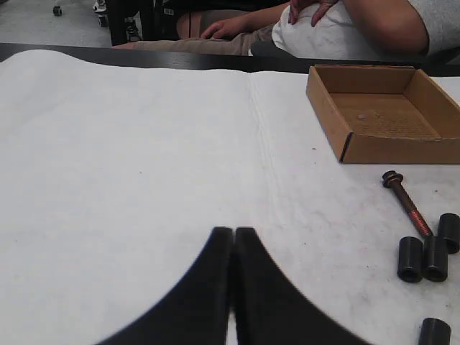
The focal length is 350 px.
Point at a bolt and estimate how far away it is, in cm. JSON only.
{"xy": [392, 179], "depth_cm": 34.9}
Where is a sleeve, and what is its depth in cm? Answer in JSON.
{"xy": [440, 14], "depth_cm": 59.1}
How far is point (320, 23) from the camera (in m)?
0.715
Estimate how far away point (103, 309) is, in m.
0.241
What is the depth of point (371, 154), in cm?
37.2
